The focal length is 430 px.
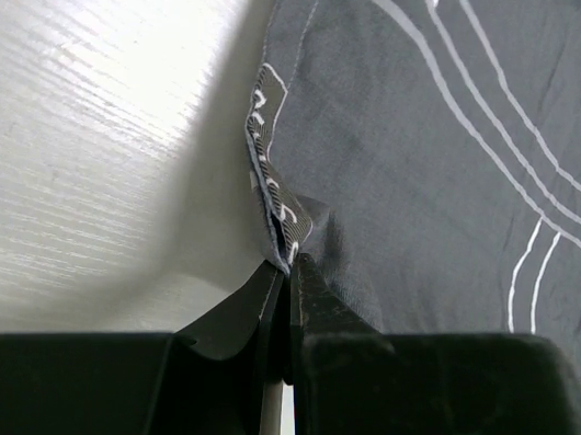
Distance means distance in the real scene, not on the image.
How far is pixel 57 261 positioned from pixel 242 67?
8.5 centimetres

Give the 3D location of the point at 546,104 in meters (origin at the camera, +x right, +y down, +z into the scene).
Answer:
(0.215, -0.095, 0.349)

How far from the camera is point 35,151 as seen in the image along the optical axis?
0.111 metres

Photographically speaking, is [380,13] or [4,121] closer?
[4,121]

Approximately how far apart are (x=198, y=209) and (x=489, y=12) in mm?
228

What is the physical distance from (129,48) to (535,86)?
31.9 cm

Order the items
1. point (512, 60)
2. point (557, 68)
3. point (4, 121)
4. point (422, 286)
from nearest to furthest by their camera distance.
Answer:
1. point (4, 121)
2. point (422, 286)
3. point (512, 60)
4. point (557, 68)

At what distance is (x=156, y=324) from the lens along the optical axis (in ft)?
0.458

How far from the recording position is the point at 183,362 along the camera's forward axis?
0.118 feet

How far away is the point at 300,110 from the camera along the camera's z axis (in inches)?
6.57

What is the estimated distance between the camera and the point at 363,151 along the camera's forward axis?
0.194m

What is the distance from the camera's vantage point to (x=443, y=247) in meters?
0.261

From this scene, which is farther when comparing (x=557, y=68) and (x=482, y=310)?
(x=557, y=68)

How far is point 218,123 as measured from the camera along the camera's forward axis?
14.5cm

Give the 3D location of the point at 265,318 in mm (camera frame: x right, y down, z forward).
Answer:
(-5, 21, 88)

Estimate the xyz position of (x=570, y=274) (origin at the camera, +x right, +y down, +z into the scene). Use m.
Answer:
(0.289, 0.059, 0.430)

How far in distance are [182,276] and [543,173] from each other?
0.344m

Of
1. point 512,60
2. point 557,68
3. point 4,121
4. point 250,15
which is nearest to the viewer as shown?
point 4,121

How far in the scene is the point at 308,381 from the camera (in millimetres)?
32

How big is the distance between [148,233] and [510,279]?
0.307 meters

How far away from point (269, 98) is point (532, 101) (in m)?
0.268

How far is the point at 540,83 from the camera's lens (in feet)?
1.097
